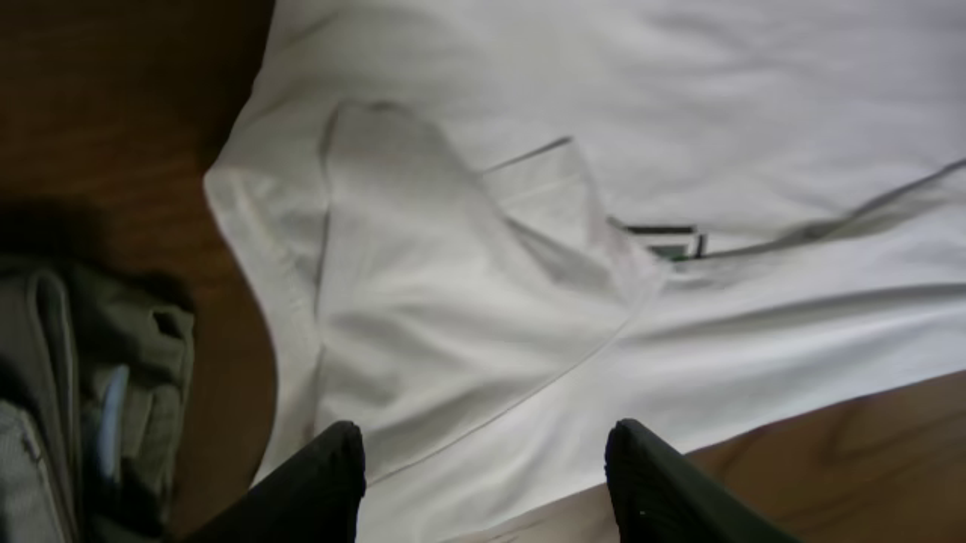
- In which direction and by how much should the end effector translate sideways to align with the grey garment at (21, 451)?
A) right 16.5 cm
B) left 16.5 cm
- B)
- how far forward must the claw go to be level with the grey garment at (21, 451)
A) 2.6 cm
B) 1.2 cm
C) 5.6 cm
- C)
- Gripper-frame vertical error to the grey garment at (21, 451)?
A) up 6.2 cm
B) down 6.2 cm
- B)
